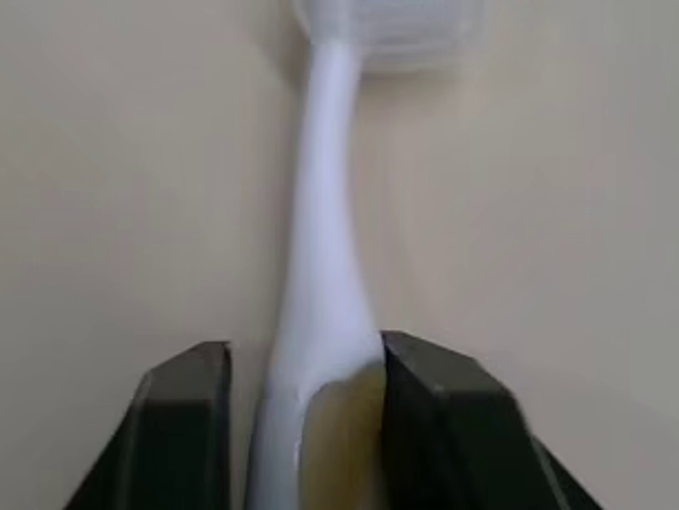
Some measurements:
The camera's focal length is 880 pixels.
Can you measure the surface at 234,324 to the surface at 271,398?

~1.9 centimetres

Can you measure the surface at 469,457 to the surface at 327,240?

~3.5 centimetres

Can you measure the surface at 666,406 to the surface at 413,65?

~5.0 centimetres

Please report the distance between the lens and the surface at 413,65.

~11.1 centimetres

Give the depth of the surface at 666,406 relative to the camera.

~9.6 centimetres

In this photo, does the surface at 271,398 lie less than 20 centimetres from the point the shot was taken from?

yep

